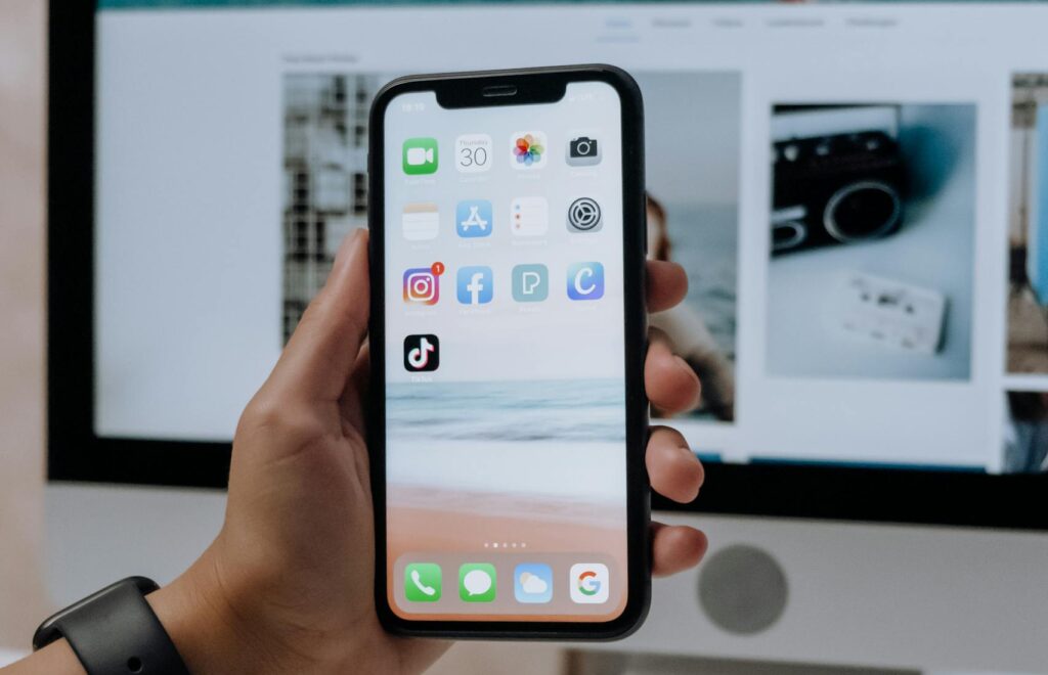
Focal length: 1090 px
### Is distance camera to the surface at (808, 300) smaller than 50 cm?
Yes.

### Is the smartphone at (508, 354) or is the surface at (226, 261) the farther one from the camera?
surface at (226, 261)

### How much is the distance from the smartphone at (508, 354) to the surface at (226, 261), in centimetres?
11.4

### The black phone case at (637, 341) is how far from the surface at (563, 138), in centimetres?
5.8

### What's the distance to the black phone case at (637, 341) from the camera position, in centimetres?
28.4

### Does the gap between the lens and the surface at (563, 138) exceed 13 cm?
Yes.

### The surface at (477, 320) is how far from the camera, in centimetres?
29.3

